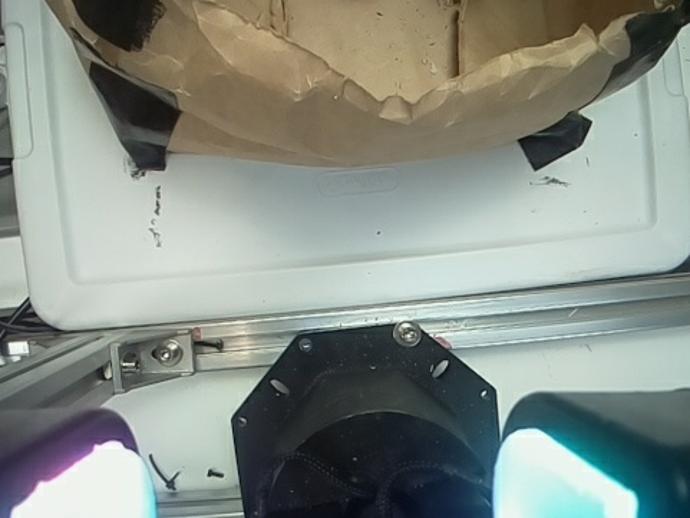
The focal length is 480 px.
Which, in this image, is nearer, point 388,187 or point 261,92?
point 261,92

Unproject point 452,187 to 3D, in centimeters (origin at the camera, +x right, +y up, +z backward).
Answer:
(6.5, 4.4, -29.3)

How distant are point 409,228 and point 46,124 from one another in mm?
238

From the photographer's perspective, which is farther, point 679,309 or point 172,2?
point 679,309

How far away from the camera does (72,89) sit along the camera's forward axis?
0.933 ft

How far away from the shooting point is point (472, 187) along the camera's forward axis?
293 mm

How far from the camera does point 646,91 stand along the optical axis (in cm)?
29.6

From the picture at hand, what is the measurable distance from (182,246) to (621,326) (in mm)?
278

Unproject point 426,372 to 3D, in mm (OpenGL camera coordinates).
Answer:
(48, -67, -281)

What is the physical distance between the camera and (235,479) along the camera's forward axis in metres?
0.307

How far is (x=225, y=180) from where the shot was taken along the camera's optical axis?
0.288 metres

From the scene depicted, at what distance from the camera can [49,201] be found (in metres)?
0.283

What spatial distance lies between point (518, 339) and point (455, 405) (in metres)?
0.059

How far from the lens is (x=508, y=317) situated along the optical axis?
29.7 centimetres

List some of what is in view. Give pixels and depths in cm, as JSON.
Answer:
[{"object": "metal rail", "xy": [472, 322], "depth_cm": 29.5}]

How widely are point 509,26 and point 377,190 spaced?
0.413ft

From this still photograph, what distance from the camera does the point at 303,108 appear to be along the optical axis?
162 mm
